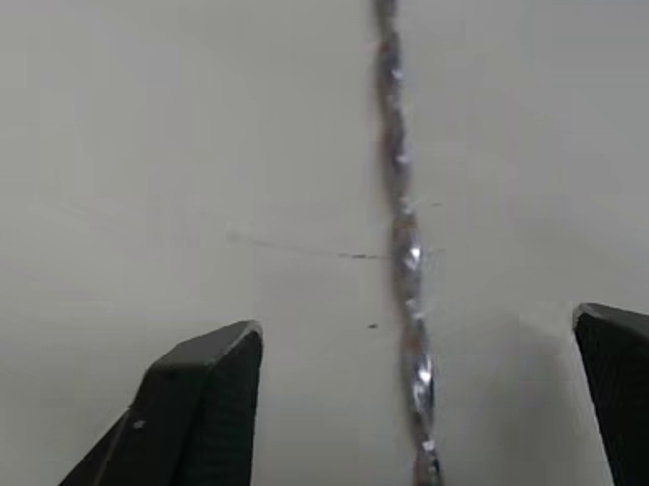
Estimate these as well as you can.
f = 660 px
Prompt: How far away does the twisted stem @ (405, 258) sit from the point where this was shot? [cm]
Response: 11.6

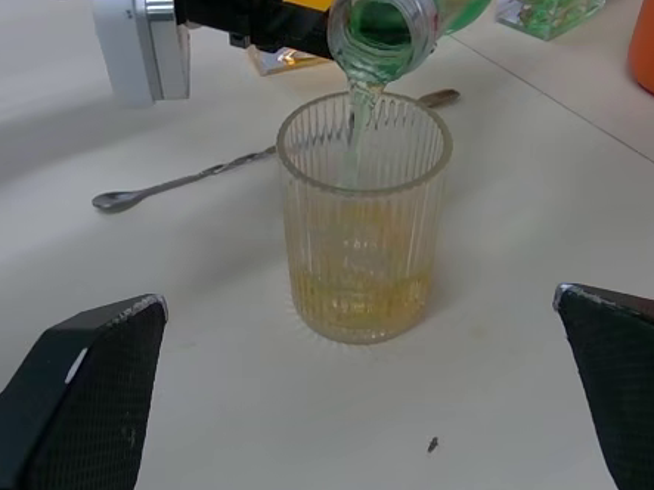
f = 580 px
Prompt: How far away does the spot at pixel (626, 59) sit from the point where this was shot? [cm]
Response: 44.9

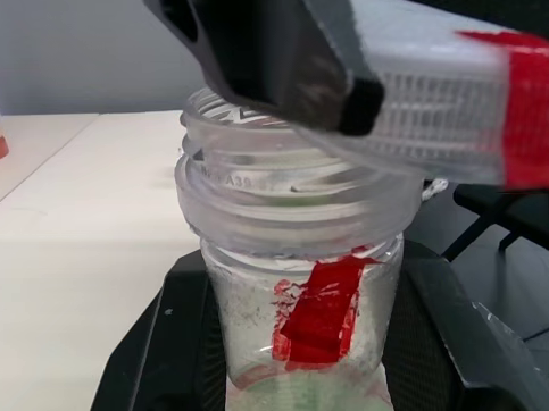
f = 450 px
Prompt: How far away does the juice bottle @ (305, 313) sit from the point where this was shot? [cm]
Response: 6.4

